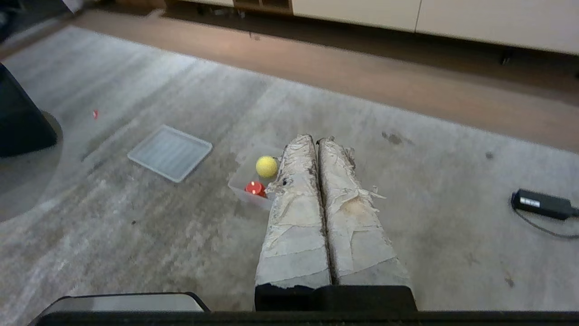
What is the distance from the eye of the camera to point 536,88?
1.066 meters

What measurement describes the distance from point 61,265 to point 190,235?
0.373 meters

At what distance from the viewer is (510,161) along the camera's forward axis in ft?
2.852

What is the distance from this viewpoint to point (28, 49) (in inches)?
70.60

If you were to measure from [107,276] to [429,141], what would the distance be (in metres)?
1.041

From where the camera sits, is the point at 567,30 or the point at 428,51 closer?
the point at 567,30

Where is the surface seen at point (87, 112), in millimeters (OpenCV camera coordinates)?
(-901, -240, 1298)

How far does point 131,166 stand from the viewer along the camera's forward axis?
3.406ft

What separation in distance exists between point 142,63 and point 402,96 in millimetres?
1309

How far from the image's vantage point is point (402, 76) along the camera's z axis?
47.13 inches

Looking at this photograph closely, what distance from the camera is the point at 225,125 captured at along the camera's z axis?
1122mm

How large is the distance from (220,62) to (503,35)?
3.939ft

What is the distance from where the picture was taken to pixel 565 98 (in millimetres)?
1022

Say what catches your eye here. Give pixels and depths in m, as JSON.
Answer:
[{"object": "red die", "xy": [255, 188], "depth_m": 0.845}]

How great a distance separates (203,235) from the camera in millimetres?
829

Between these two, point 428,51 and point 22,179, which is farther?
point 428,51

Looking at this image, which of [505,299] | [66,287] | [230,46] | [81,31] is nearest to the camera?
[505,299]

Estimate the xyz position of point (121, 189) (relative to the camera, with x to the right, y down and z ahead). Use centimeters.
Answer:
(-56.0, 8.3, 97.4)
